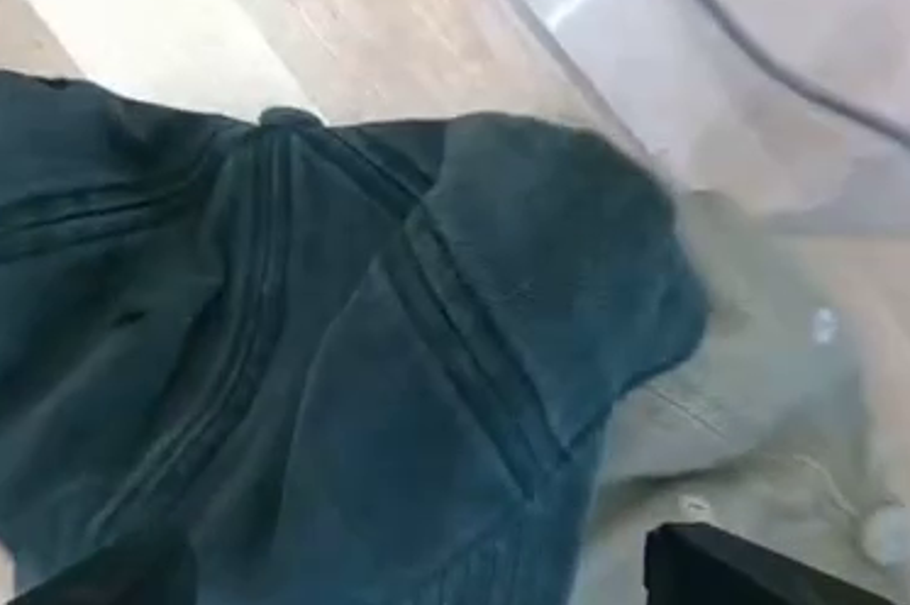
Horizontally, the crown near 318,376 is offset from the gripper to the left.
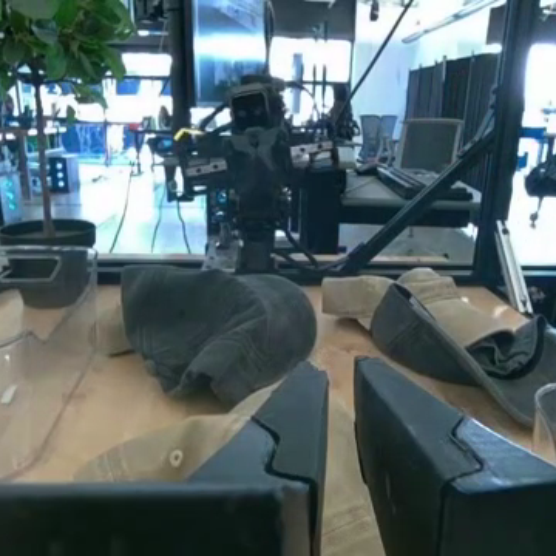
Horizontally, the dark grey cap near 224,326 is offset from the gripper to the left.
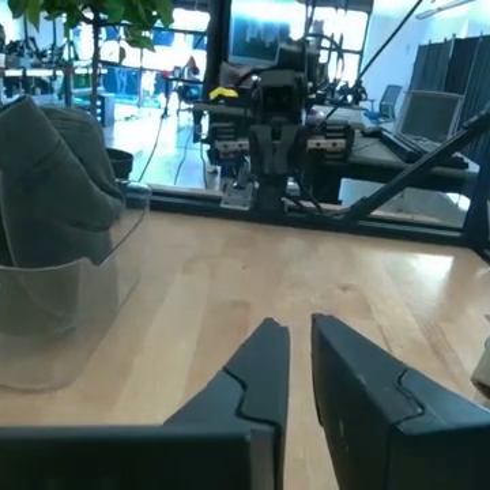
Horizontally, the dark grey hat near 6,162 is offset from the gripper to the left.
